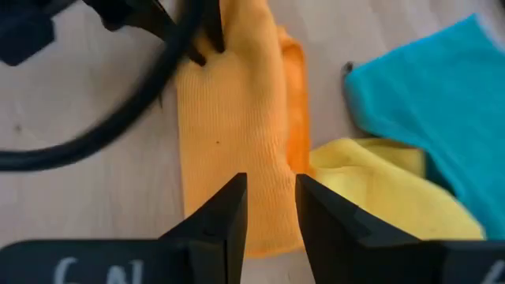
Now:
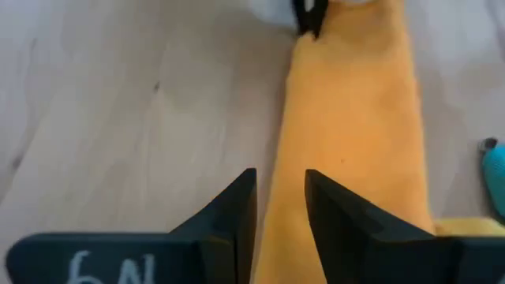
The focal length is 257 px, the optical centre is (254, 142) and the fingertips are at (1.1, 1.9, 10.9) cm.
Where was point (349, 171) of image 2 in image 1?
[227, 150]
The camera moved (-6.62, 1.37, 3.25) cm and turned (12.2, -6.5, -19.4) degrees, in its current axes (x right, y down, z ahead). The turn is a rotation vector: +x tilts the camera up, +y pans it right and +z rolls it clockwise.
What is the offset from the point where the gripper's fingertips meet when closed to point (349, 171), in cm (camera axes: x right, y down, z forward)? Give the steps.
In image 1: (227, 150)
Lens distortion: small
With the camera's turn undone = (227, 150) rotated by (-12.2, 6.5, 19.4) degrees = (245, 200)
Shift in x = 245 − 349 = -104 px
Pixels from centre = 245 − 254 = -9 px
Depth = (focal length × move right − pixels from centre × move ahead) ÷ shift = (257 × (-6.62) − (-9) × 3.25) ÷ (-104) = (-1701.34 − (-29.25)) ÷ (-104) = -1672.09 ÷ (-104) = 16.1 cm
Right of the camera = (x − centre x) × depth ÷ focal length = (349 − 254) × 16.1 ÷ 257 = 6.0 cm
Down from the camera = (y − centre y) × depth ÷ focal length = (171 − 142) × 16.1 ÷ 257 = 1.8 cm
Offset = (right, down, depth) − fingertips = (6.0, 1.8, 16.1) − (1.1, 1.9, 10.9) = (4.9, -0.1, 5.2) cm
Between the fingers? no
